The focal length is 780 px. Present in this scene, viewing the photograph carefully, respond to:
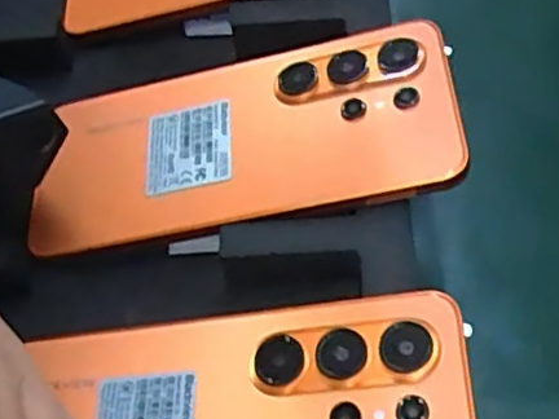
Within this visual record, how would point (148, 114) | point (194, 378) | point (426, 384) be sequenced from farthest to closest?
1. point (148, 114)
2. point (194, 378)
3. point (426, 384)

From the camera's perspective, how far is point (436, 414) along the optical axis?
8.90 inches

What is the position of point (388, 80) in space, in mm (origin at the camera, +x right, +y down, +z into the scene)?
(41, -49, 295)

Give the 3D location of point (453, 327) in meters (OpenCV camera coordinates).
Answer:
(0.053, 0.036, 0.239)

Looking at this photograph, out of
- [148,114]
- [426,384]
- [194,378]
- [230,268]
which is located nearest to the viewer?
[426,384]

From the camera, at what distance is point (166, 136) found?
12.46 inches

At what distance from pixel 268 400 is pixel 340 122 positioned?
0.362 ft

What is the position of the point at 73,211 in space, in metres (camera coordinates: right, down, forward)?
(-0.081, 0.001, 0.307)

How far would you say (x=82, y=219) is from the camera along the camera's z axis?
304mm

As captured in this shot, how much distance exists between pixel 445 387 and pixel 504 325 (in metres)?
0.136

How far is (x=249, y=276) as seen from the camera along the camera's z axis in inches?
11.56

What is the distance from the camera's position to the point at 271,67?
31.4 centimetres

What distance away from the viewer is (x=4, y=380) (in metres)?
0.233

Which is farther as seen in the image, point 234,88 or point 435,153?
point 234,88

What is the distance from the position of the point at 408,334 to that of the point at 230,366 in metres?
0.058

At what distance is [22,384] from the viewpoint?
0.237 m

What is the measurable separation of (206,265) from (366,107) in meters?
0.086

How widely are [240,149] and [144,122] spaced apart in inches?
1.89

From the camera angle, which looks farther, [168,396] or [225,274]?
[225,274]

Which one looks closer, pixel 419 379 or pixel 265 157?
pixel 419 379

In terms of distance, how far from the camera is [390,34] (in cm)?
30.8

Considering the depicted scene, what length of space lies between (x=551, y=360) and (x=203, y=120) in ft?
0.601

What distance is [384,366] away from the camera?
236mm
